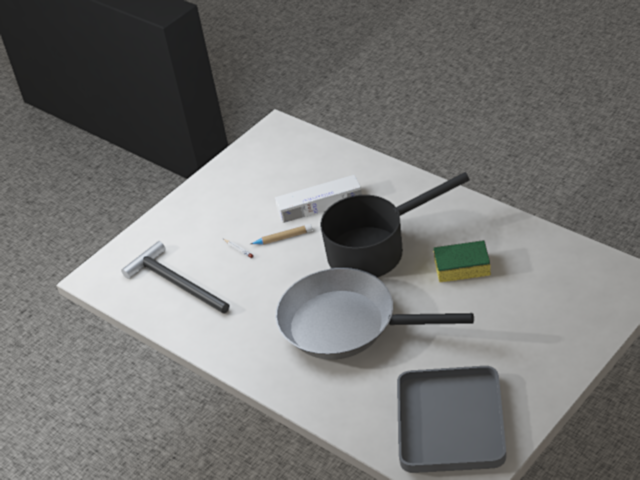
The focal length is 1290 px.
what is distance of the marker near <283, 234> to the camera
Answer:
About 9.3 ft from the camera.
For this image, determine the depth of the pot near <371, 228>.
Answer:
About 9.3 ft from the camera.
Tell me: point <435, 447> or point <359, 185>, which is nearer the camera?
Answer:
Looks like point <435, 447>.
